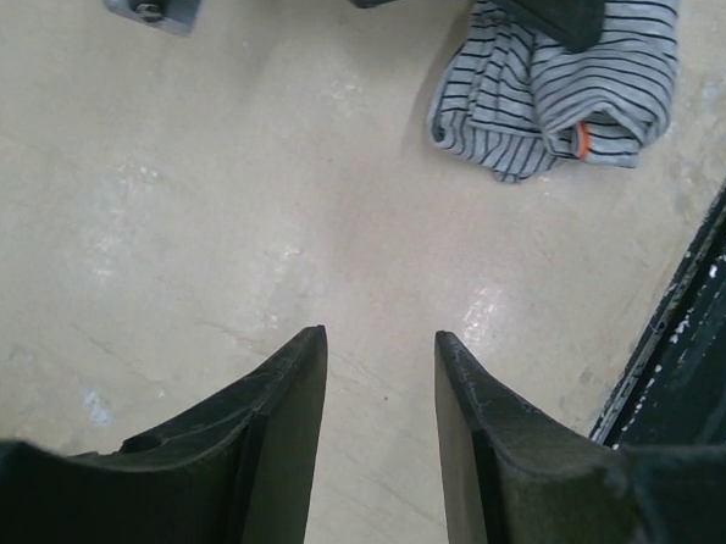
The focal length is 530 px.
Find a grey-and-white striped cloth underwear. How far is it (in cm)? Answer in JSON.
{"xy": [537, 105], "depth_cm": 22.1}
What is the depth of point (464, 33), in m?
0.241
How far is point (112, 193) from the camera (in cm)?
24.4
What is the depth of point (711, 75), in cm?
25.5
